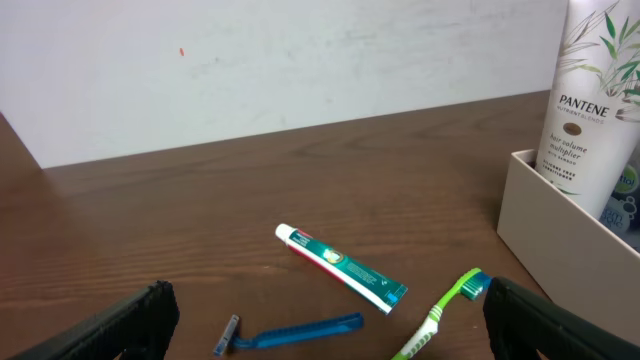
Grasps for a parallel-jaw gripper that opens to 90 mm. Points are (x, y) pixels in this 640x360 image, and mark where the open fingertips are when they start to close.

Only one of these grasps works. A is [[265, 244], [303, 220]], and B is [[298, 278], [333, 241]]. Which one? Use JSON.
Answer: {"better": "B", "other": "off_balance"}

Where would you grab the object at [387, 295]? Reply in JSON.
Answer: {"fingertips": [[314, 281], [345, 252]]}

